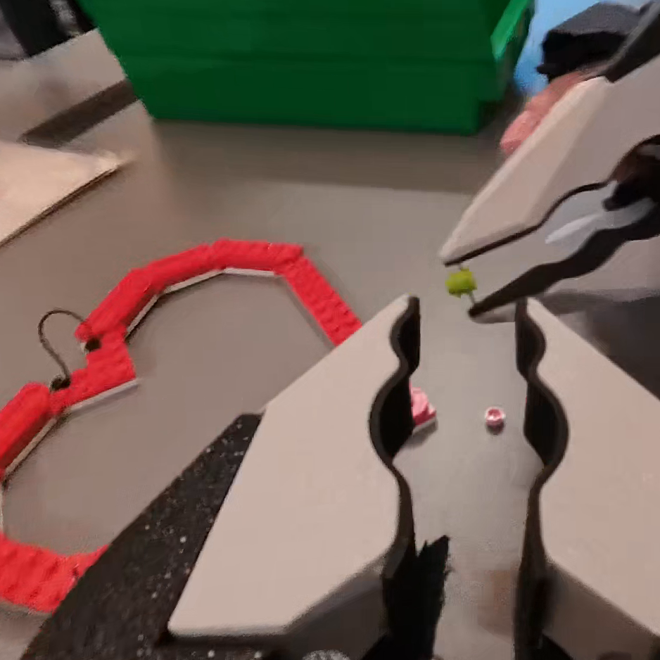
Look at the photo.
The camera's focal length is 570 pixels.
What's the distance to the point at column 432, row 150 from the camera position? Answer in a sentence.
From the viewpoint of this photo, the point at column 432, row 150 is 39 centimeters away.

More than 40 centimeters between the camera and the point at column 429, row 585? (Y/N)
N

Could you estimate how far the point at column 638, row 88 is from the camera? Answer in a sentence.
Seen from the camera, the point at column 638, row 88 lies at a depth of 14 centimeters.

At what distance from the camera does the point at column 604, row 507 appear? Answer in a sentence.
The point at column 604, row 507 is at a depth of 7 centimeters.

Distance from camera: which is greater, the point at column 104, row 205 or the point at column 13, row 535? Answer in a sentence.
Between the point at column 104, row 205 and the point at column 13, row 535, the greater distance from the camera belongs to the point at column 104, row 205.

